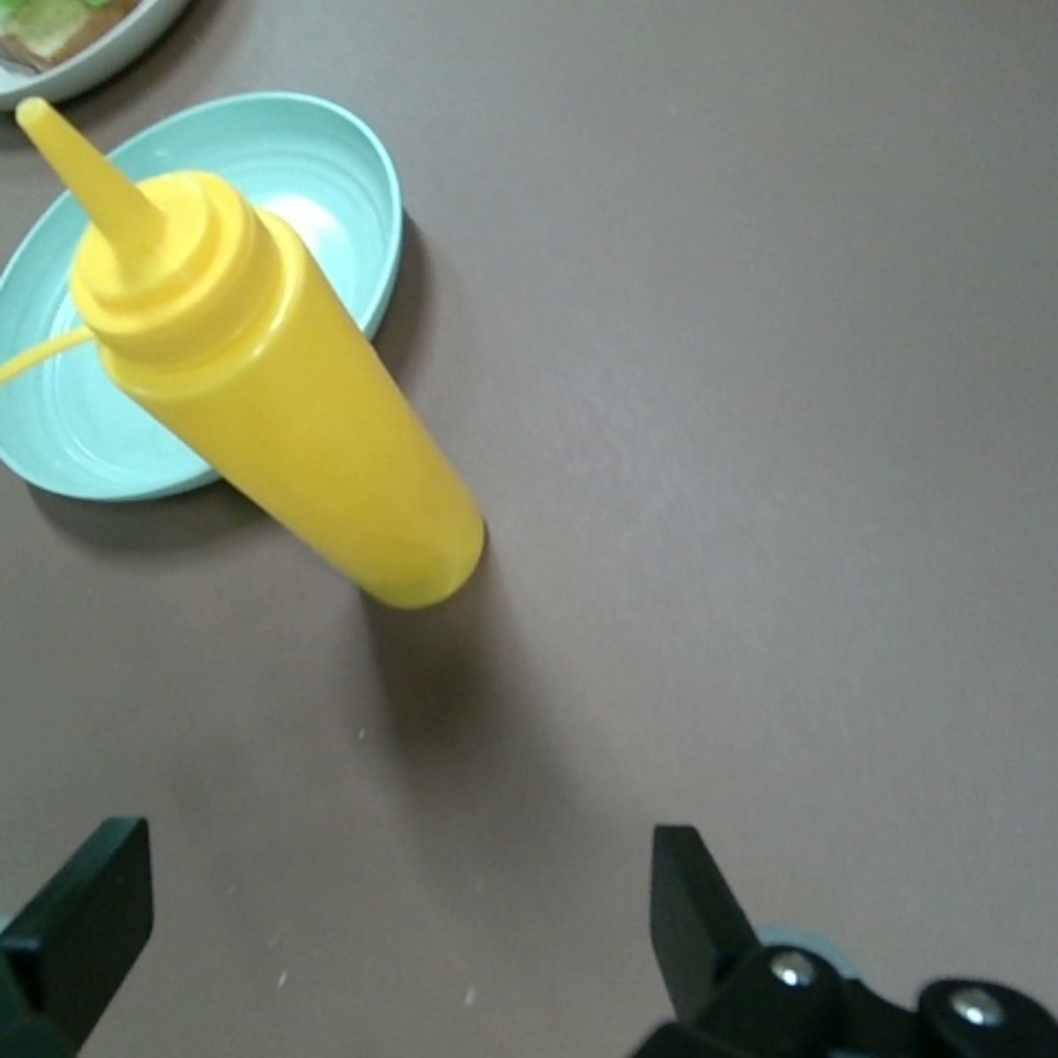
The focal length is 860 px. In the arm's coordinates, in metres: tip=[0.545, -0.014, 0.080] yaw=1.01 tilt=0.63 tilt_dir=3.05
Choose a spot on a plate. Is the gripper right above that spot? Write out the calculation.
Plate: pixel (296, 153)
Spot straight below the gripper: (520, 867)
Error right in the image ≈ -0.083 m
Error up in the image ≈ 0.292 m
Image right, in the arm's axes = (cos(yaw), sin(yaw)) = (cos(1.01), sin(1.01)) = (0.532, 0.847)
Image up, in the arm's axes = (-sin(yaw), cos(yaw)) = (-0.847, 0.532)
Move = error right * image right + error up * image up = -0.083 * (0.532, 0.847) + 0.292 * (-0.847, 0.532) = (-0.291, 0.085) m
Target = tip + move = (0.545, -0.014) + (-0.291, 0.085) = (0.254, 0.071) m
Length of the move = sqrt((-0.291)^2 + 0.085^2) = 0.303 m
Lined up (within 0.02 m)? 0.303 >= 0.02, so no
